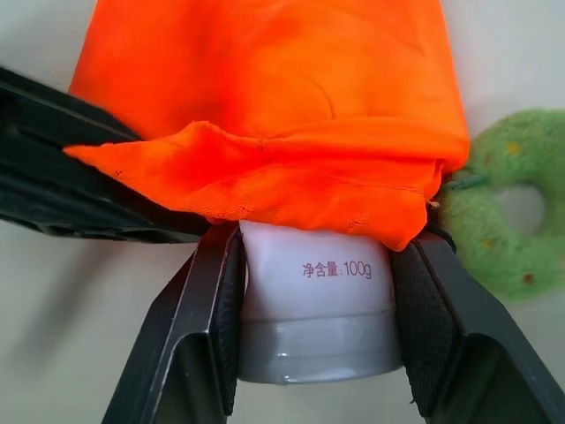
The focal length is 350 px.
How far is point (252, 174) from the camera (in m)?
0.07
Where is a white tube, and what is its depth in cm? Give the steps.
Position in the image: (318, 308)
Endpoints: (244, 302), (394, 303)
Size in the image = sqrt((394 - 244)^2 + (303 - 302)^2) = 150 px
Actual size: about 3.3 cm
Depth = focal length * actual size / size in the image = 350 * 3.3 / 150 = 7.7 cm
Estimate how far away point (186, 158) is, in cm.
6.8
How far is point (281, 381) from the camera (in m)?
0.07
